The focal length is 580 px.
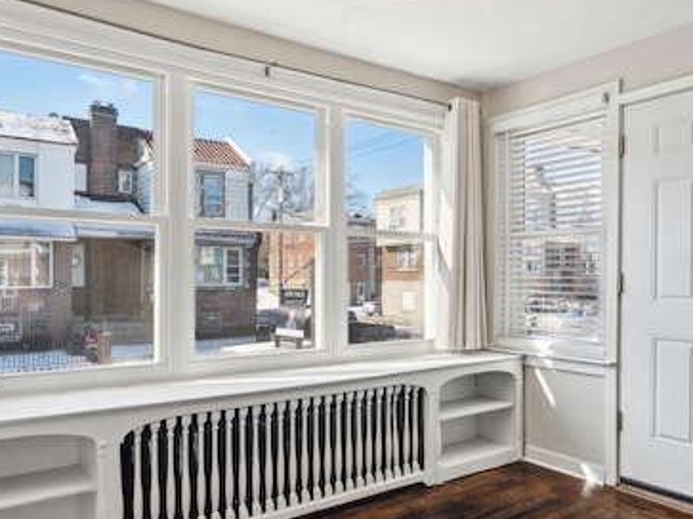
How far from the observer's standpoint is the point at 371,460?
3197 millimetres

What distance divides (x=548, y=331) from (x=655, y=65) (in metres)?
1.66

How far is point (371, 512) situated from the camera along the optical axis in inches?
118

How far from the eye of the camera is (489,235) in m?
4.05

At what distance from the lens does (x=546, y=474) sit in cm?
353

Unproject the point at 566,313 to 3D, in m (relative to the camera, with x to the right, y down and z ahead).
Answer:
(1.38, 0.34, 3.63)

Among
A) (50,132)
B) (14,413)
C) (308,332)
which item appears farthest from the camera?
(308,332)

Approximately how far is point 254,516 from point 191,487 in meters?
0.33

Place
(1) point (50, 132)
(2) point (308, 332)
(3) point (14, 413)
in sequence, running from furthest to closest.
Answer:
1. (2) point (308, 332)
2. (1) point (50, 132)
3. (3) point (14, 413)

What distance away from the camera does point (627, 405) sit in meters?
3.26

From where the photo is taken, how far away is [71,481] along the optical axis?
237cm

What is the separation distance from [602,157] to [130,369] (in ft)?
9.32

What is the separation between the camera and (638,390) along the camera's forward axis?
10.5ft

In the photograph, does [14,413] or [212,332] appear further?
[212,332]

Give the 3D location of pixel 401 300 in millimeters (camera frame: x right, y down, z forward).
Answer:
(372, 275, 3886)

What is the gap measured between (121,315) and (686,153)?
9.72ft

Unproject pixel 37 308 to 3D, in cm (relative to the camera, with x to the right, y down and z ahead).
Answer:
(-136, 22, 260)

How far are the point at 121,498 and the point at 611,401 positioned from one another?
8.55 feet

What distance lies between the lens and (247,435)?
2883 mm

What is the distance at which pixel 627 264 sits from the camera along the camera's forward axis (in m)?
3.27

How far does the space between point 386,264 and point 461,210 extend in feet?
2.00

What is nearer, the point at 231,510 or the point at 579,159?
the point at 231,510

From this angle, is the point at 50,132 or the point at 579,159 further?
the point at 579,159
